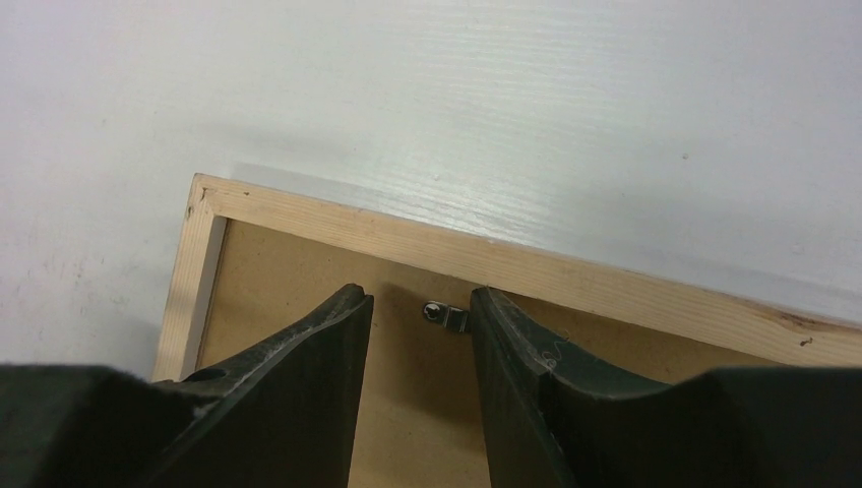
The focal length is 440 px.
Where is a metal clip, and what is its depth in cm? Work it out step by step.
Location: (445, 315)
Edge pixels: (423, 310), (466, 323)
Apparent size = √((466 - 423)² + (323 - 310)²) = 45 px
True size ≈ 1.6 cm
Distance from the camera = focal length · true size / apparent size = 440 · 1.6 / 45 = 15.6 cm
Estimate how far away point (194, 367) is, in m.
0.183
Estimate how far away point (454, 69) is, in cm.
16.4
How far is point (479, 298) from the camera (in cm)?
13.5
